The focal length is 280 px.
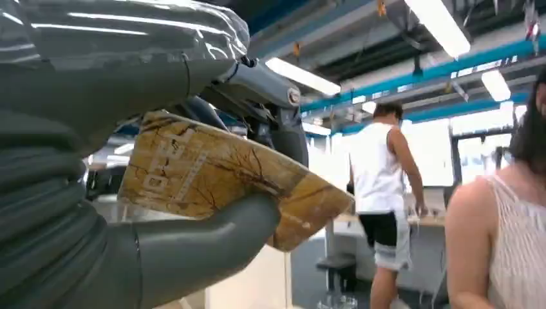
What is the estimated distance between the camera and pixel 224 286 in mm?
511

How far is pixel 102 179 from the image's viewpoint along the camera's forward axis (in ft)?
3.429
